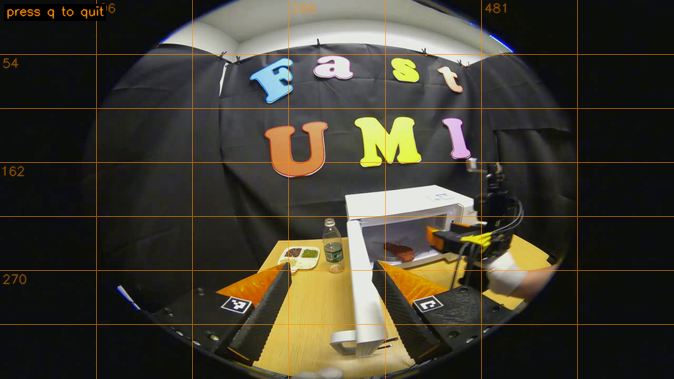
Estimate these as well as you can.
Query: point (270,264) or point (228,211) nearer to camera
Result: Point (270,264) is nearer the lens.
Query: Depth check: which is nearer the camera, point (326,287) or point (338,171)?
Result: Point (326,287) sits closer.
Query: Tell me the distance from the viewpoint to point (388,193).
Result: 61.3cm, roughly.
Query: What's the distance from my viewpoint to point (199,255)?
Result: The camera is 54.3cm from point (199,255).
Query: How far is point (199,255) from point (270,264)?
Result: Looks like 38.6cm.
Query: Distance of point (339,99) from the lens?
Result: Depth: 77.4cm.
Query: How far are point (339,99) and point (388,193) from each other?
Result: Around 62.0cm.
